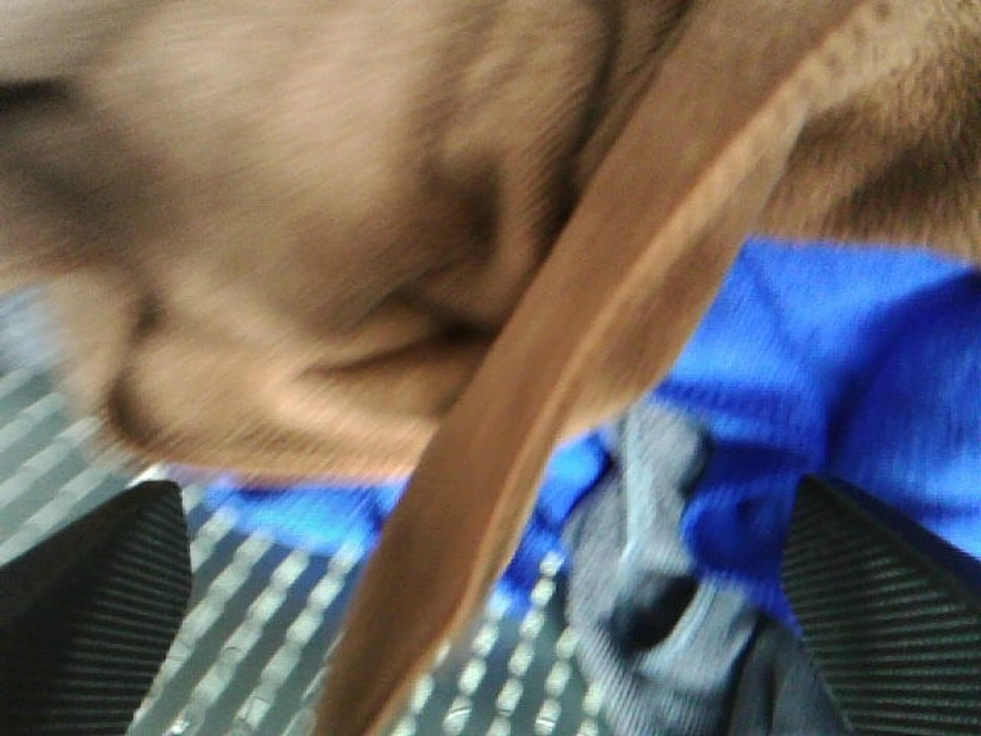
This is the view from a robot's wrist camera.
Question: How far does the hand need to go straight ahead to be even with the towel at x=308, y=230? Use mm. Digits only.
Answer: 47

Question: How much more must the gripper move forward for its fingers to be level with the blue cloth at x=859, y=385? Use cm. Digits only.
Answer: 2.5

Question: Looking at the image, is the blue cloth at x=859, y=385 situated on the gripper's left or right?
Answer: right

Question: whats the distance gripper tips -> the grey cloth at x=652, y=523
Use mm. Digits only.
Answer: 64

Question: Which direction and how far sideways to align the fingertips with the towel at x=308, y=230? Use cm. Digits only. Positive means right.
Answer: -3.5

